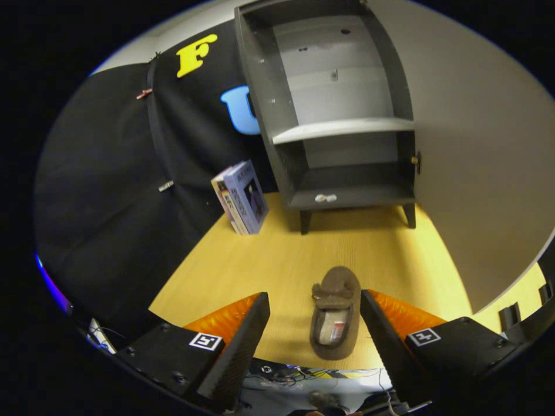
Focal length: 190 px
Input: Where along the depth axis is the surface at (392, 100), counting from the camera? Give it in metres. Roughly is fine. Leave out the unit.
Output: 0.45
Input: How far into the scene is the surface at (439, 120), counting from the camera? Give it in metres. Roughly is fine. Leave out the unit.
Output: 0.19
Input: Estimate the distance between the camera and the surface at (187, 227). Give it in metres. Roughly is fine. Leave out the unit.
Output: 1.04
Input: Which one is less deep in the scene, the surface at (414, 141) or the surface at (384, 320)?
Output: surface at (384, 320)
